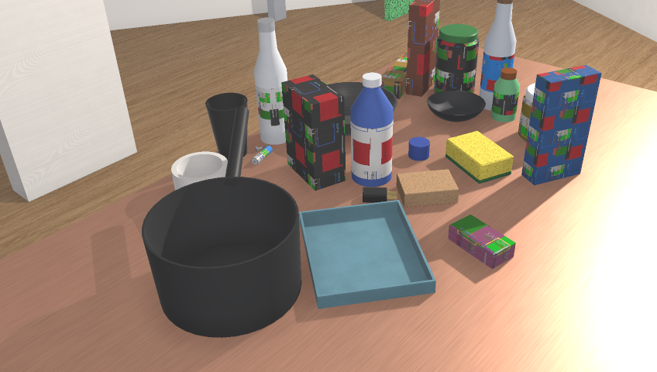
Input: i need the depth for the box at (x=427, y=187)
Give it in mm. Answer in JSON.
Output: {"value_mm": 1027}
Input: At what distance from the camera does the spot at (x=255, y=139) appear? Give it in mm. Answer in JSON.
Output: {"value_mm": 1235}
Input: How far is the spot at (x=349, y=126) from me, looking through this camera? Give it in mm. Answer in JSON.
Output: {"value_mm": 1172}
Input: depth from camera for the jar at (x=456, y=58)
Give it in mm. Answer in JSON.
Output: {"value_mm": 1295}
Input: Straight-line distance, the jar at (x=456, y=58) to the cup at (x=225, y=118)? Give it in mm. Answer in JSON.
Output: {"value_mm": 494}
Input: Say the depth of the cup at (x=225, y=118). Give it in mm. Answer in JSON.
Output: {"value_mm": 1117}
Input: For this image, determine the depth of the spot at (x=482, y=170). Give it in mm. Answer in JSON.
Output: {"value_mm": 1065}
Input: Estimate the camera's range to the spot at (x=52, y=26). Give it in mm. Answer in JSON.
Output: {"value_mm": 2289}
